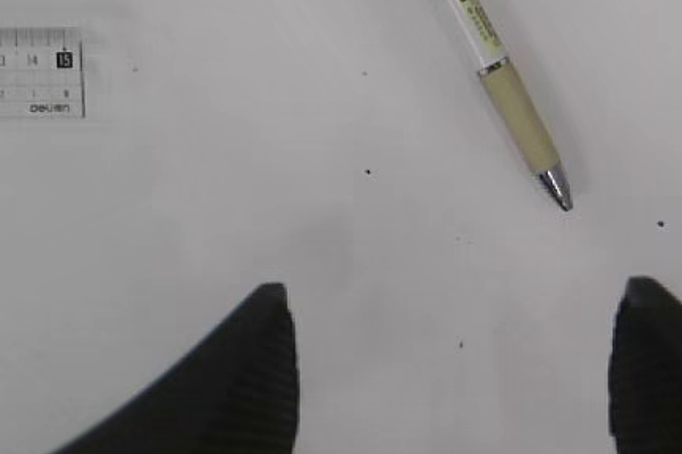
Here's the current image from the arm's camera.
Prompt: Which vertical edge of the frame is not the closest one to the beige grip, right or left?
[a] right [b] left
Response: [b] left

Prompt: Which way should the beige grip slide to reach the nearer side edge of the photo, right or left?
[a] left [b] right
Response: [b] right

